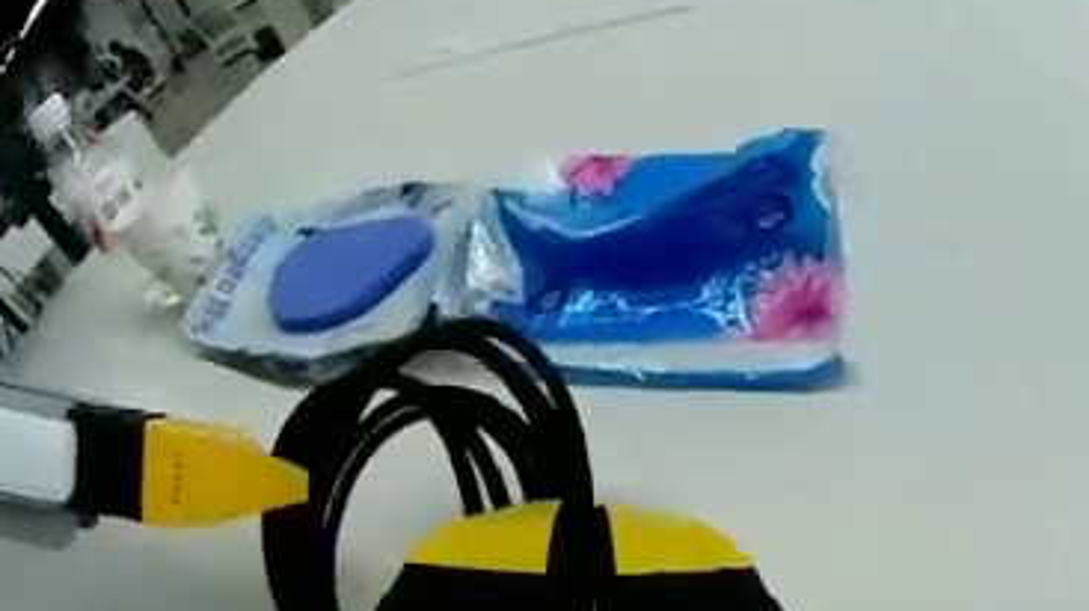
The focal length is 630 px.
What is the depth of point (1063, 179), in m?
0.177
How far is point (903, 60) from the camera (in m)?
0.269
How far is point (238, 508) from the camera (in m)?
0.125
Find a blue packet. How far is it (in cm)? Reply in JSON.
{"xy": [660, 271], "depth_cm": 21.6}
